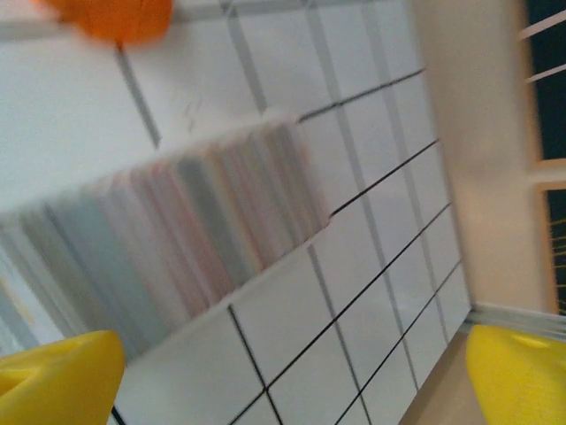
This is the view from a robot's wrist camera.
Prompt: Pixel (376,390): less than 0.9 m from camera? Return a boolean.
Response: true

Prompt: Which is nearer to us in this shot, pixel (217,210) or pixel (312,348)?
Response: pixel (217,210)

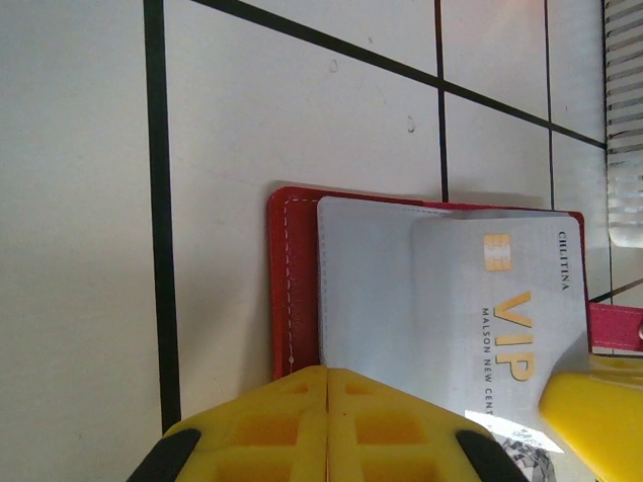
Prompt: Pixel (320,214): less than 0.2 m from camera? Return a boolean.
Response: true

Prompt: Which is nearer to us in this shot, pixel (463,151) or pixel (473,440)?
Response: pixel (473,440)

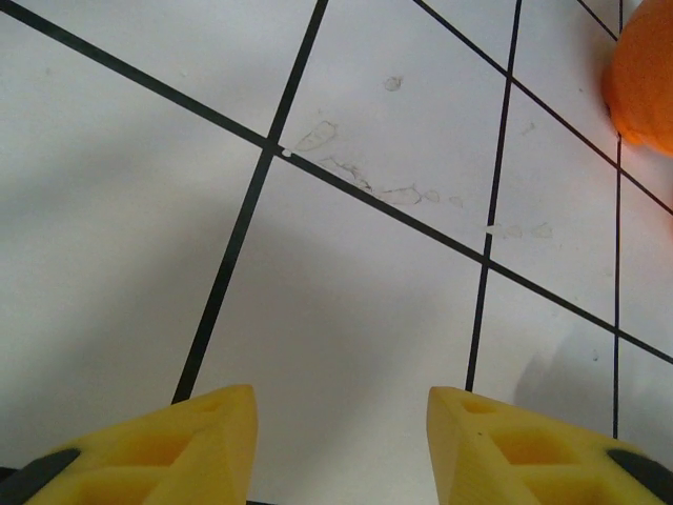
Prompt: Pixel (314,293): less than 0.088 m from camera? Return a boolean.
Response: false

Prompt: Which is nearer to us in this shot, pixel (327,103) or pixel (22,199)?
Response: pixel (22,199)

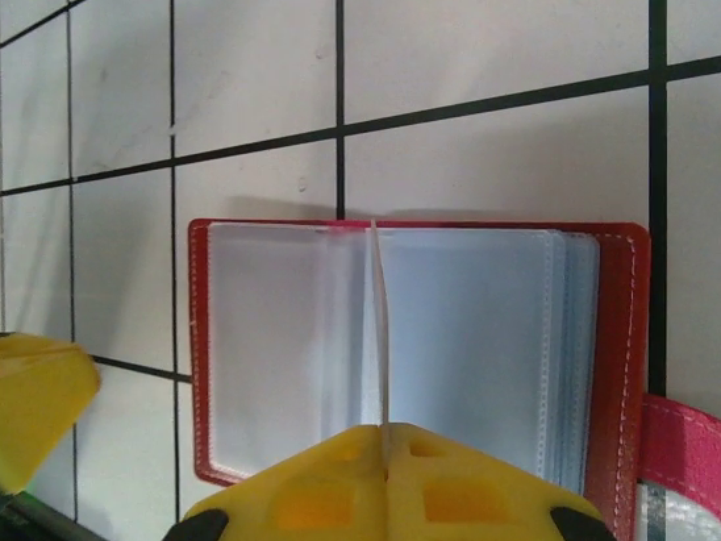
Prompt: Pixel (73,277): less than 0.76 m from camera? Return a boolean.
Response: true

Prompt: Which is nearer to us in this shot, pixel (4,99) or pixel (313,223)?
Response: pixel (313,223)

